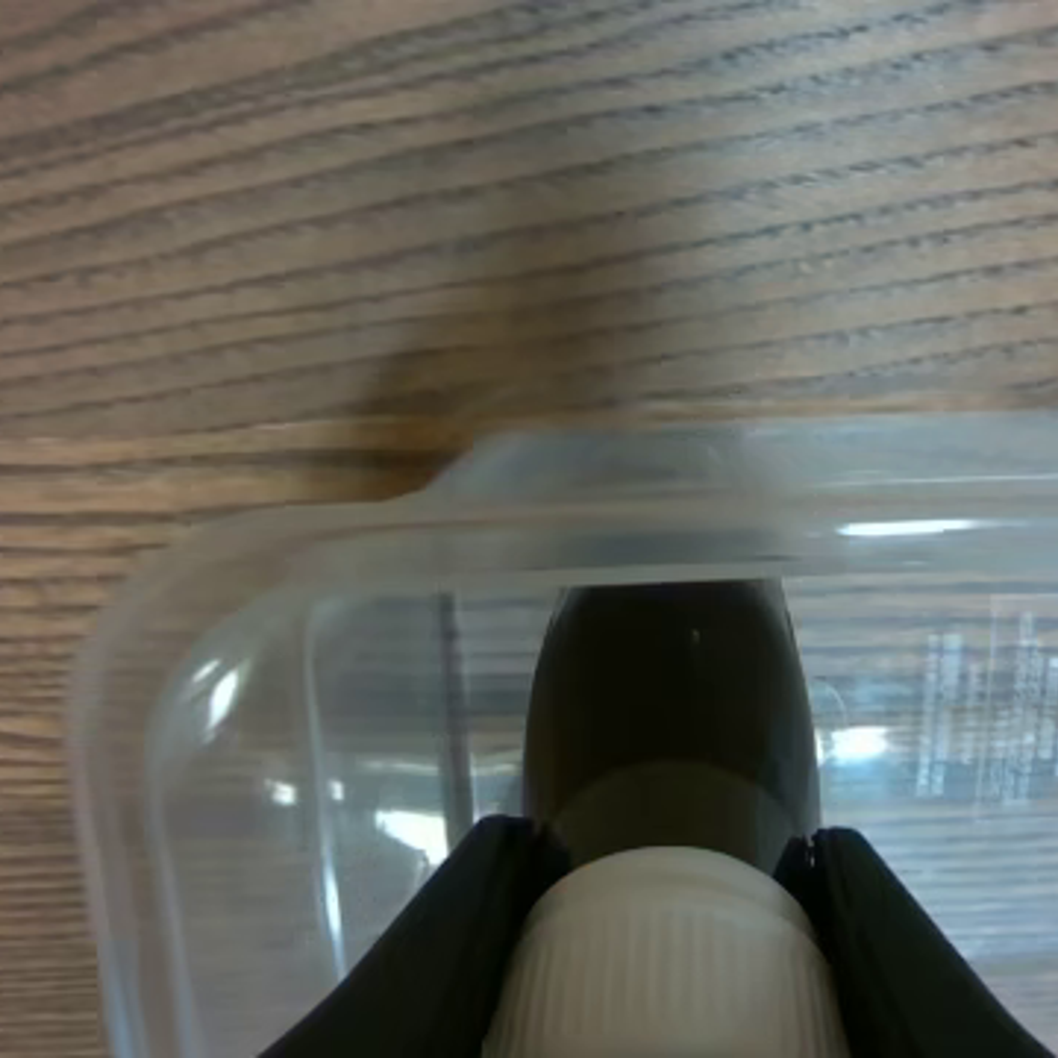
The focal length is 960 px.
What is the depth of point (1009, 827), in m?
0.194
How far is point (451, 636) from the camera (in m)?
0.179
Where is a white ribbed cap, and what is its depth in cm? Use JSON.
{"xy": [671, 968], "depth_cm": 6.9}
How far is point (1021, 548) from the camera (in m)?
0.178
